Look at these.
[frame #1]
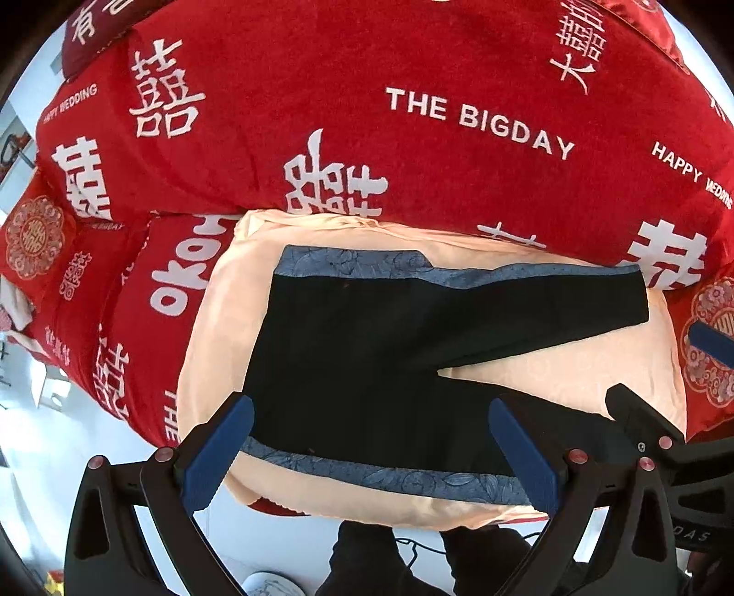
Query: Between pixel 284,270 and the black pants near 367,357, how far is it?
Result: The distance is about 20.8 cm.
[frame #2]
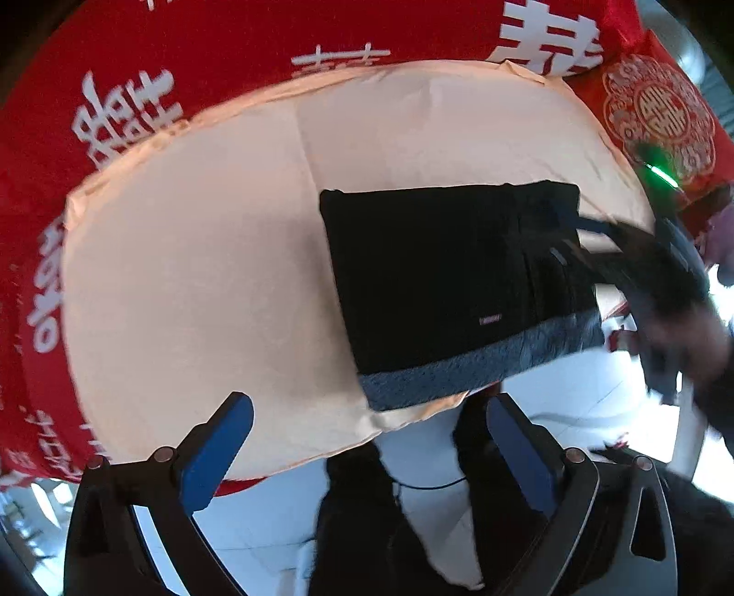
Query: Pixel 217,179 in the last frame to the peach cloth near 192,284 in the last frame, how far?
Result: Roughly 14.1 cm in a straight line.
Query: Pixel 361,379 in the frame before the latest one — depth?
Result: Its depth is about 39.9 cm.
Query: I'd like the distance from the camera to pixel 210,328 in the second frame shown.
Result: 28.4 cm or so.
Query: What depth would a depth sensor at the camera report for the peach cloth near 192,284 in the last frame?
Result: I'd estimate 28.2 cm.
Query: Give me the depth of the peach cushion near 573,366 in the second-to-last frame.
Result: I'd say 39.6 cm.
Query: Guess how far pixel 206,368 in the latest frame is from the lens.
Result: Estimated at 28.1 cm.
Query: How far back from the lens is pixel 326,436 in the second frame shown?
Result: Estimated at 31.2 cm.
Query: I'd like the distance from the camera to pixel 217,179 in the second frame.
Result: Maybe 29.7 cm.
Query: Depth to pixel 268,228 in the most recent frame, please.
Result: Roughly 30.5 cm from the viewpoint.
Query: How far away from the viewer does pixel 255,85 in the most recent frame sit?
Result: Its depth is about 31.0 cm.
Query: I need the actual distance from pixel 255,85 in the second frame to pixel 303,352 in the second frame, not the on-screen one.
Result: Roughly 41.3 cm in a straight line.
